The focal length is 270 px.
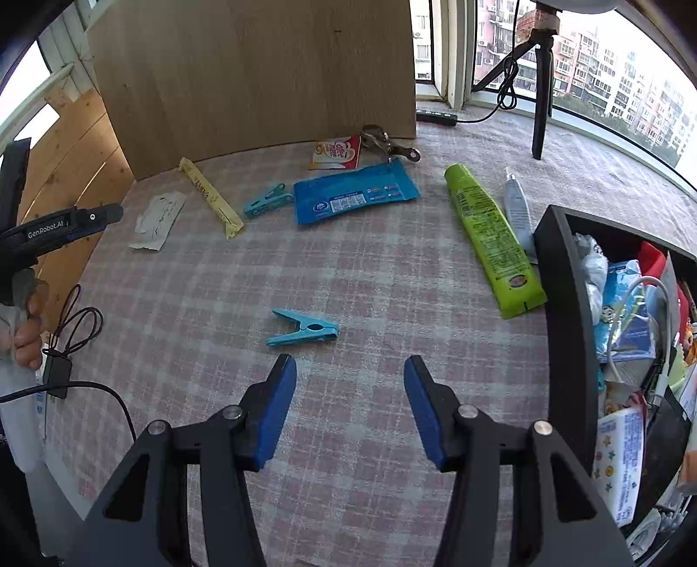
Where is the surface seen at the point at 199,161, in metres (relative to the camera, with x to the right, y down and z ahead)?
(-0.249, -0.214, 0.356)

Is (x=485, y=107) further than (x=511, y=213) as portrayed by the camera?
Yes

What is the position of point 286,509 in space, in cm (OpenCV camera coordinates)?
(-4.5, 15.5, 13.9)

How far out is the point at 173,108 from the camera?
10.74 inches

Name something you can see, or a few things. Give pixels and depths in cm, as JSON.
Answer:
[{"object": "checked pink cloth", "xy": [349, 271], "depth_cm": 21.8}, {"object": "blue packet", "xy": [355, 196], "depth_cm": 25.2}, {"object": "black container", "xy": [566, 314], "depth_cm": 14.3}]

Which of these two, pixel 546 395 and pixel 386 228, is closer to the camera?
pixel 546 395

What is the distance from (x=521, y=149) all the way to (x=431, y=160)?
14.3 centimetres

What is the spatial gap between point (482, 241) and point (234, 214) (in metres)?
0.247

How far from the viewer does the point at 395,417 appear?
0.163 metres

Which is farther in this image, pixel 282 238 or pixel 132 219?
pixel 132 219

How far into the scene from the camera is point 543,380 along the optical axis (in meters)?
0.153

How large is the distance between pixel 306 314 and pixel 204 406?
117mm

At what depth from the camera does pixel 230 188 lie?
0.979ft

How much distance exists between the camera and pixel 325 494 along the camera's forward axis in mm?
143

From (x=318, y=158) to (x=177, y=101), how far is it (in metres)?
0.258

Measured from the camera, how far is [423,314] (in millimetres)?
192

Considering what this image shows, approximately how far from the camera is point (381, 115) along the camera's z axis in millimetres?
274

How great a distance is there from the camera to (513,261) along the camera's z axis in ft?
0.620
